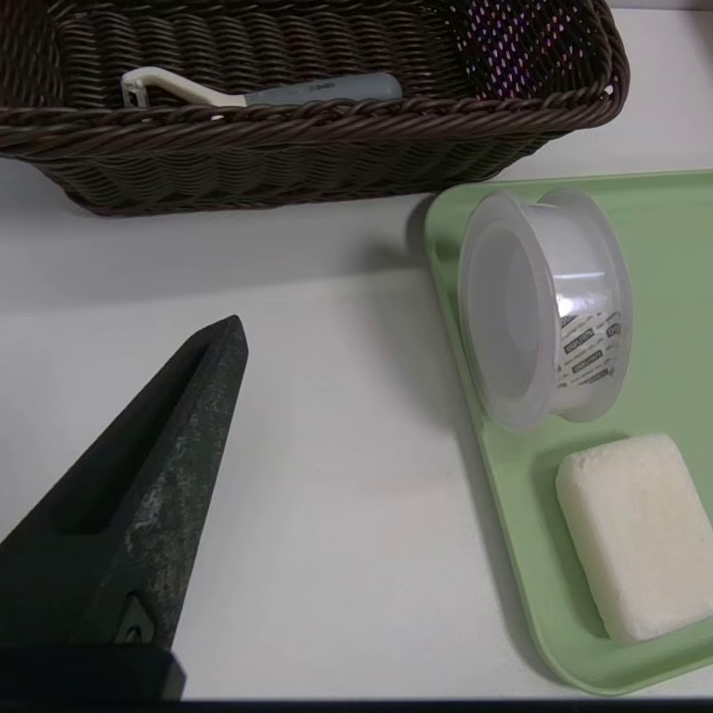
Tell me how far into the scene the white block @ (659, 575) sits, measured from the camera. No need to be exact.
11in.

